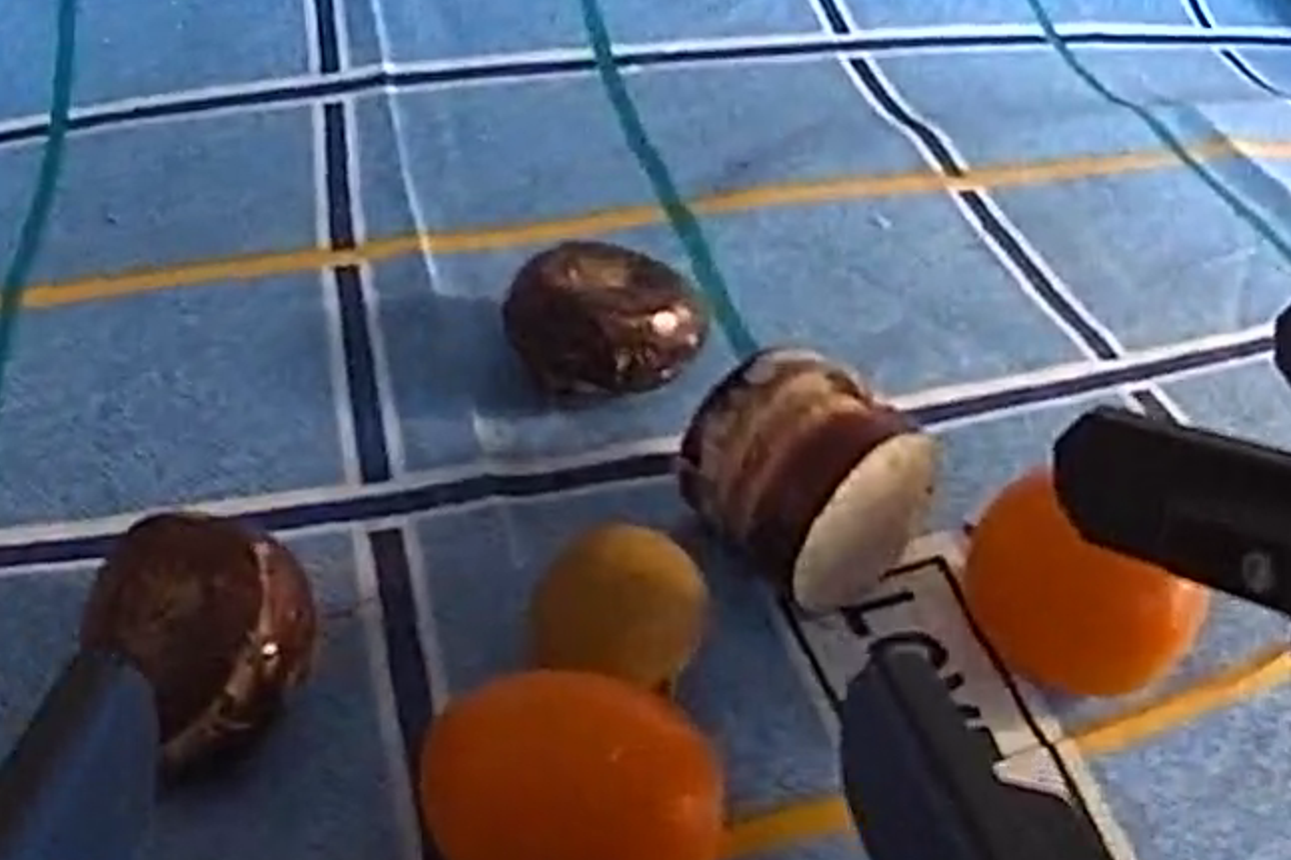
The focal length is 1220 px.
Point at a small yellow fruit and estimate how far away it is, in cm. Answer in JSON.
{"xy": [620, 603], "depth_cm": 16.8}
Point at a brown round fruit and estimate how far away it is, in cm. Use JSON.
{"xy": [210, 637], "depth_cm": 15.9}
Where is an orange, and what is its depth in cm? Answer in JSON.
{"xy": [570, 803], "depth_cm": 13.6}
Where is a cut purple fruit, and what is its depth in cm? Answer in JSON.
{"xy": [804, 477], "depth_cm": 17.8}
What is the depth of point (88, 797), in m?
0.096
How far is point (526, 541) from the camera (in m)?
0.204
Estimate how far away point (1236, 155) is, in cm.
30.4
